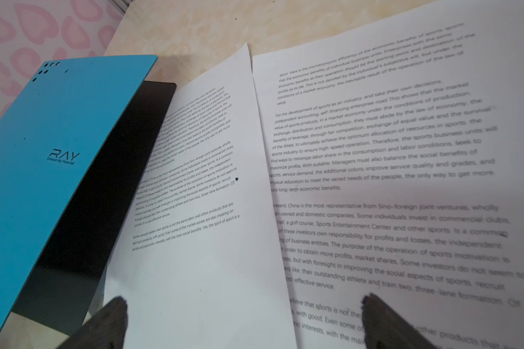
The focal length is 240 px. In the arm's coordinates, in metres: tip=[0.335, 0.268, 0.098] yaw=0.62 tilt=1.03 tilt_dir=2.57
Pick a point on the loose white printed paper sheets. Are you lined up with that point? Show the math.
Loose white printed paper sheets: pixel (199, 188)
Where the gripper would land if it went straight down: (307, 305)
Gap right in the picture ≈ -0.099 m
Gap up in the picture ≈ 0.099 m
Picture right, in the arm's axes = (cos(yaw), sin(yaw)) = (cos(0.62), sin(0.62)) = (0.814, 0.581)
Picture up, in the arm's axes = (-sin(yaw), cos(yaw)) = (-0.581, 0.814)
Move = gap right · picture right + gap up · picture up = -0.099 · (0.814, 0.581) + 0.099 · (-0.581, 0.814) = (-0.138, 0.023) m
Goal = tip + move = (0.335, 0.268) + (-0.138, 0.023) = (0.197, 0.291) m
Distance to move = √((-0.138)² + 0.023²) = 0.140 m
Lined up (within 0.02 m)? 0.140 ≥ 0.02, so no
